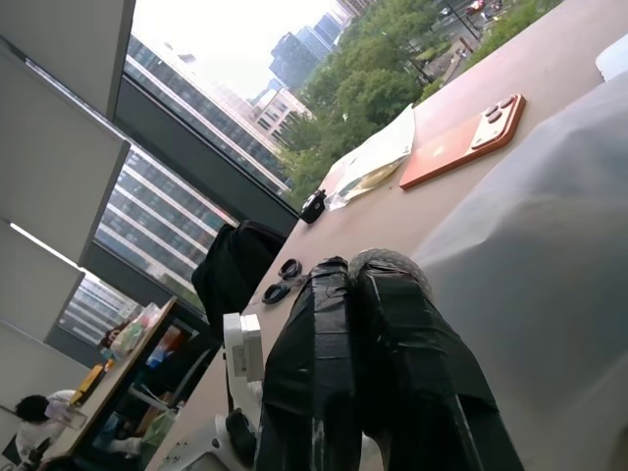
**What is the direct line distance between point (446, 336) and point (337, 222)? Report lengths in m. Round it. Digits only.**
0.66

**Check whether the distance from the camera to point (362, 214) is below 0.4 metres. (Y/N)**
N

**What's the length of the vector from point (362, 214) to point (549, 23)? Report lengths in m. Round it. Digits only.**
0.36

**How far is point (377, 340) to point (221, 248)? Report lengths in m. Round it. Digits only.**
0.99

